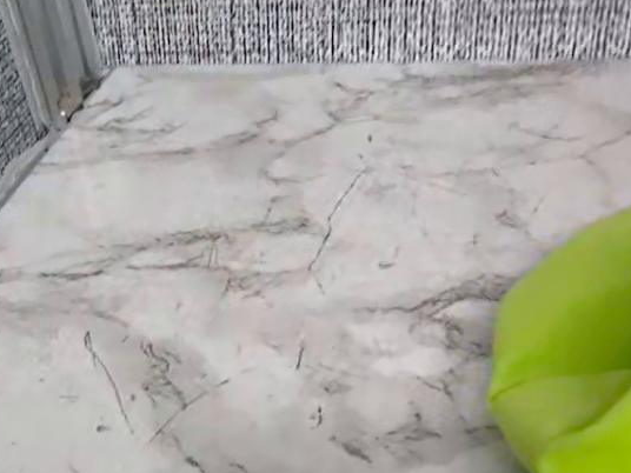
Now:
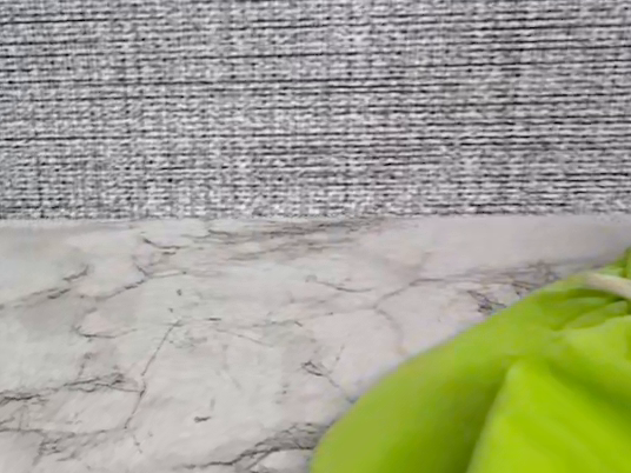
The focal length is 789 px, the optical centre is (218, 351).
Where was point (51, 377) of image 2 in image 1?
[239, 218]
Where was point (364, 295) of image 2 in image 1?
[572, 145]
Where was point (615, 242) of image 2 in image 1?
out of view
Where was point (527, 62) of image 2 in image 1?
out of view
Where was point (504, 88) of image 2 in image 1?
out of view
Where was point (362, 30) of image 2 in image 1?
out of view
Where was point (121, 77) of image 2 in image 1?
out of view
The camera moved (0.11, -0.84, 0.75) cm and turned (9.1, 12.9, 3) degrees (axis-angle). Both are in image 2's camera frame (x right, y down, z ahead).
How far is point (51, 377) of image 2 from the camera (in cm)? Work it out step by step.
Match in image 1: (239, 218)
Lens distortion: small, but non-square pixels can throw off triangulation
Depth ≈ 35.5 cm
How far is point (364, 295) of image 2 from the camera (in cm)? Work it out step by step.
Match in image 1: (572, 145)
Lens distortion: small, but non-square pixels can throw off triangulation
Depth ≈ 39.8 cm
